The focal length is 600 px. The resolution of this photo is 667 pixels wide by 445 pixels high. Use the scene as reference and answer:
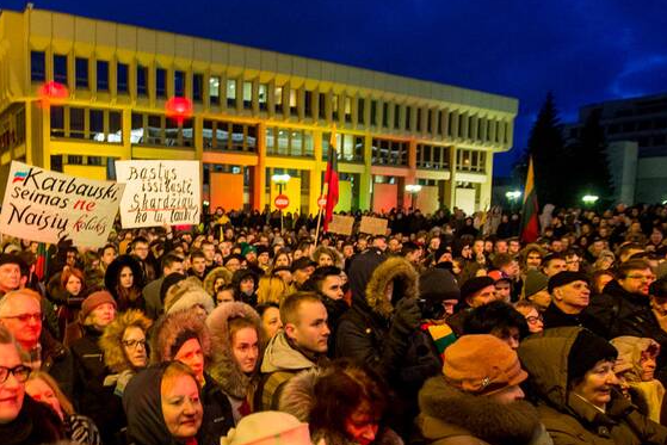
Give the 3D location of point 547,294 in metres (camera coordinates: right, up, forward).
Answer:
(2.22, -0.79, 6.90)

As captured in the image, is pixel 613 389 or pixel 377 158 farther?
pixel 377 158

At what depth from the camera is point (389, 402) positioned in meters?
2.82

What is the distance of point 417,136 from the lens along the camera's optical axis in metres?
64.5

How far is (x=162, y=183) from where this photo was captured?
9.88 metres

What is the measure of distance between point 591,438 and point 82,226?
21.6 ft

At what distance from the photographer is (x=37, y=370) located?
10.6ft

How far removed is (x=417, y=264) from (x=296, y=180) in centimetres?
4189

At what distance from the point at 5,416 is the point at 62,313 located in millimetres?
4853

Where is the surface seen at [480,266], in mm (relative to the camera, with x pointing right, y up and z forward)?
(2293, -742, 10271)

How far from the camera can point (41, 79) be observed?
1638 inches

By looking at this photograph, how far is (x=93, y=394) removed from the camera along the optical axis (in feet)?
14.0

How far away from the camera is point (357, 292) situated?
5.29m

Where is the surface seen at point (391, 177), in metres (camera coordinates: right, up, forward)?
(5.50, 4.38, 63.21)

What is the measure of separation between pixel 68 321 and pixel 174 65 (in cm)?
4472

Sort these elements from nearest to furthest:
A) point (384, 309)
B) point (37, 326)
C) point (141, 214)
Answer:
point (37, 326) → point (384, 309) → point (141, 214)

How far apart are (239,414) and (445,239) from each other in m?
19.1

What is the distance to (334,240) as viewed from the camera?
23.2 meters

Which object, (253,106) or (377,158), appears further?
(377,158)

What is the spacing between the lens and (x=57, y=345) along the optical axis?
4.74 metres

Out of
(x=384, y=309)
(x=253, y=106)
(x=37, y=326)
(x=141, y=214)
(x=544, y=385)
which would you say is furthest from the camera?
(x=253, y=106)

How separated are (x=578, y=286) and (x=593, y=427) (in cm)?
264
